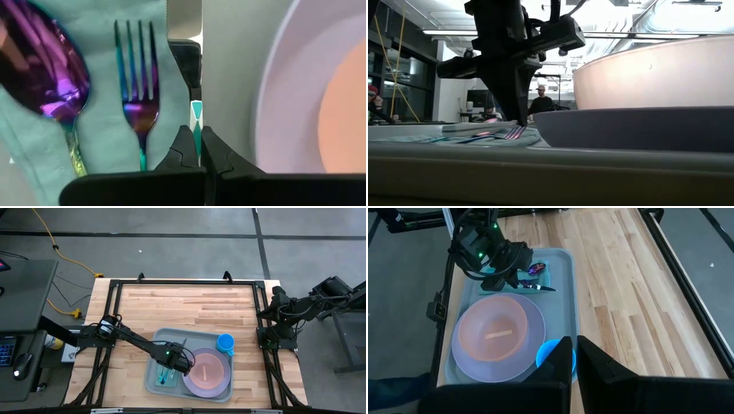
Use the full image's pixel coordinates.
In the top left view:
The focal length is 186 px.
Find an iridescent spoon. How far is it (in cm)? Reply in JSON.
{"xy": [46, 74], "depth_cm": 11.1}
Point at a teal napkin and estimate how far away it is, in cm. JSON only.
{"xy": [103, 34], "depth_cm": 11.5}
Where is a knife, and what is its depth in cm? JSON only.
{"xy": [185, 34], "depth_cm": 9.9}
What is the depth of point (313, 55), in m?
0.14
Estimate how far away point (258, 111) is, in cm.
13.6
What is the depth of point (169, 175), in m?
0.03
